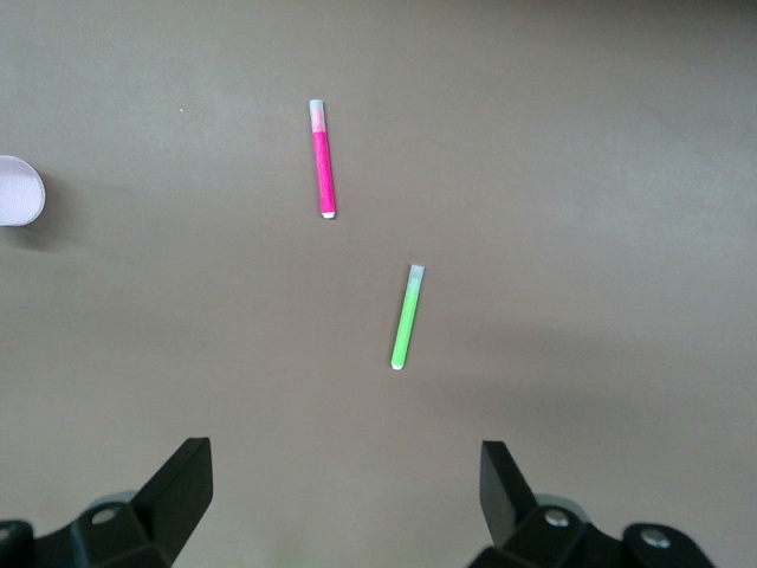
By how much, and which way, is the magenta pen at column 323, row 161 off to the side of the gripper?
Left by 53 millimetres.
Would the gripper still be short of the green pen at column 408, row 317 after advancing 190 millimetres in the direction it points?
Yep.
Give the depth of the magenta pen at column 323, row 161 relative to the camera.
Roughly 530 millimetres.
Sideways adjustment for the green pen at column 408, row 317?
Right by 48 millimetres.
